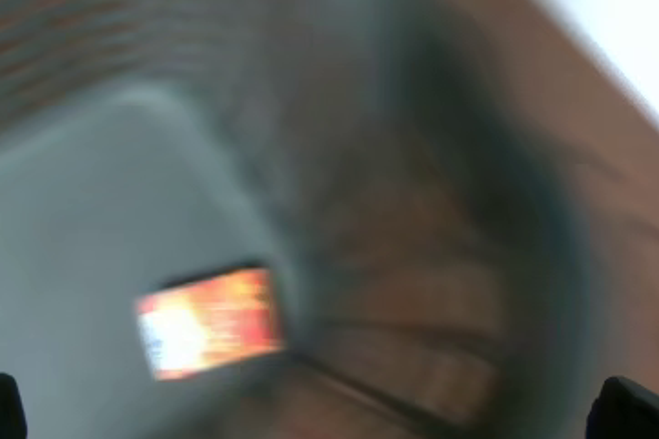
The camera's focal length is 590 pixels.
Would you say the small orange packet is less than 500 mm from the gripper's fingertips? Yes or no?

yes

